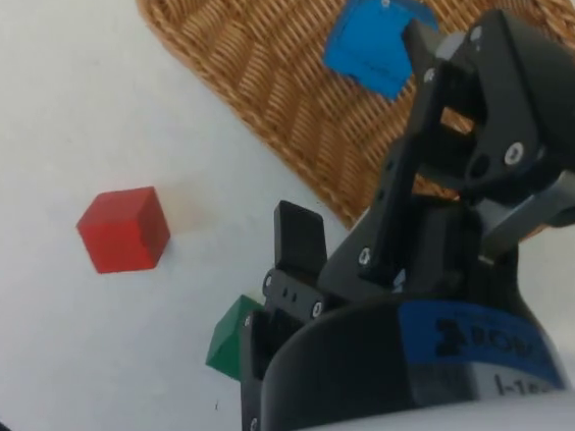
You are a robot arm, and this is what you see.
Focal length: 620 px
relative depth the surface at (96,373) wrt the surface at (335,21) ... 251 mm
straight-line distance the surface at (364,165) to the surface at (330,145) ... 36 mm
viewer distance to the surface at (364,165) ... 454 mm
est. distance the surface at (96,373) to the surface at (116,109) ... 297 mm
camera range to the surface at (330,145) ... 433 mm
the surface at (104,408) depth ... 659 mm
est. distance the surface at (104,408) to the surface at (190,196) ... 290 mm
